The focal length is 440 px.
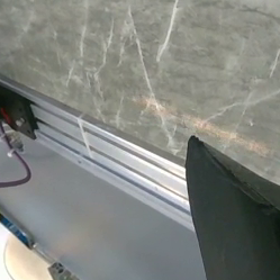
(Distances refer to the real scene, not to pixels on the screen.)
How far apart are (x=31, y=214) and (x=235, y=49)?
2.294ft

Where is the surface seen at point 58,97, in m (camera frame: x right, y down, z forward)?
(-0.094, -0.049, 0.502)

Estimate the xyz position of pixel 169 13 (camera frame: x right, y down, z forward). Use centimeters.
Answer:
(2.0, -9.0, 31.1)

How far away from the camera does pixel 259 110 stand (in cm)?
31.6

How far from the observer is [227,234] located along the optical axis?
11.1 centimetres

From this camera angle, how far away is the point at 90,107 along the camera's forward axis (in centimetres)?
46.8

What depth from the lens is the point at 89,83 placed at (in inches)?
17.30

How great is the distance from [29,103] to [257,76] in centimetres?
34.8

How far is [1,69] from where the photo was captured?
1.832 feet

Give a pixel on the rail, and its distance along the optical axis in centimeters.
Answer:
(93,153), 52.7 centimeters

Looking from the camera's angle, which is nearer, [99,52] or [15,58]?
[99,52]

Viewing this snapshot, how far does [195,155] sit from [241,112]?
0.199 m

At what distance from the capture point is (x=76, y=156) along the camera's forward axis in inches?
22.17

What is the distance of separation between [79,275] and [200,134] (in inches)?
24.87

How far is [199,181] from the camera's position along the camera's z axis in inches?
5.31

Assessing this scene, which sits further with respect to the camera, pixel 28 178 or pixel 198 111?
pixel 28 178

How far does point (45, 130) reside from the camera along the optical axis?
23.03 inches

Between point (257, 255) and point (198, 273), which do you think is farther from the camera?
point (198, 273)
